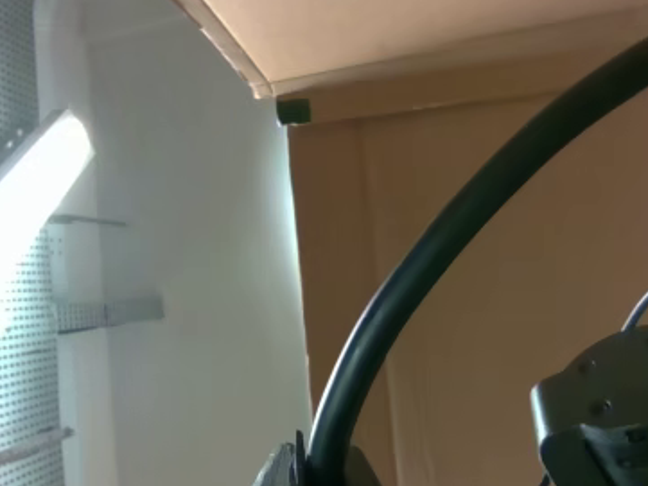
Prompt: camera to pixel [557, 259] distance pls
Response: 3 ft

Prompt: Which is nearer to the camera, would you say: pixel [209, 456] or pixel [560, 198]?
Response: Pixel [560, 198]

Prompt: Compute the depth of pixel [85, 386] in camera coordinates.
Response: 8 ft

Prompt: Could you figure out which of pixel [474, 325] and pixel [221, 379] is farther away?
Response: Pixel [221, 379]

Prompt: If I drew a straight line from pixel [85, 386] to pixel [557, 259], how long would it be?
Response: 7 ft

